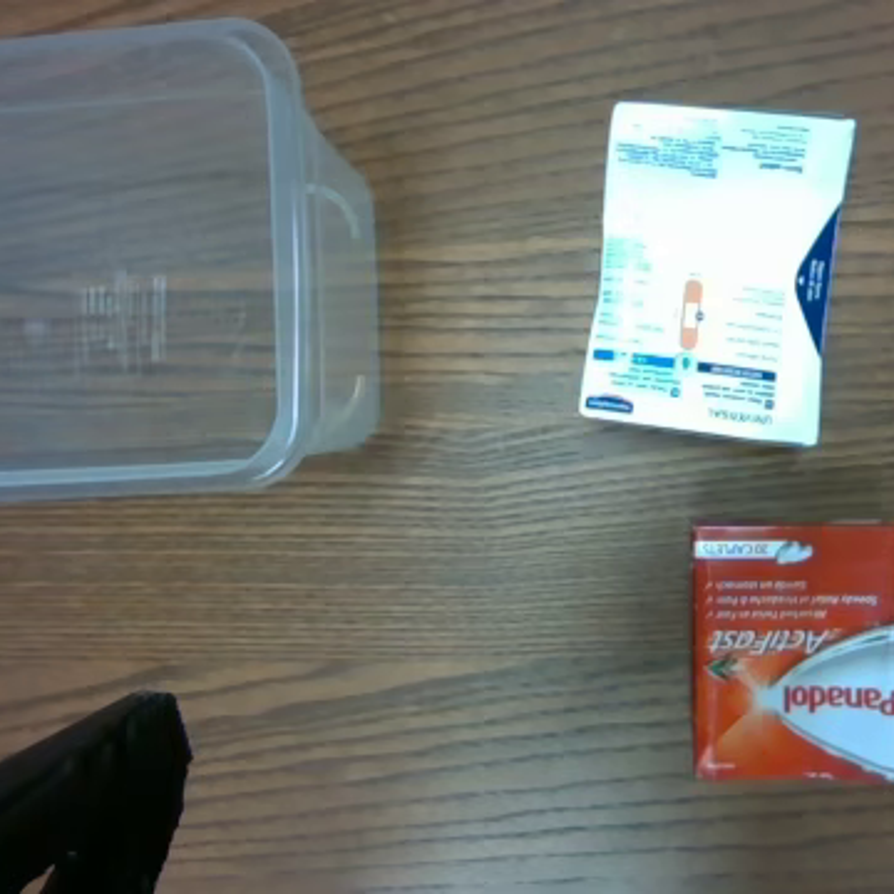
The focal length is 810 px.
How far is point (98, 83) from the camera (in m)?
0.264
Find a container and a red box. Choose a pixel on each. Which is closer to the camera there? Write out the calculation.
Container: at (70, 207), depth: about 33.8 cm
Red box: at (798, 582), depth: about 27.3 cm
Compare the depths: 27.3 < 33.8
Closer: red box
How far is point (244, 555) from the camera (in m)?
0.329
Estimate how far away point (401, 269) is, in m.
0.321
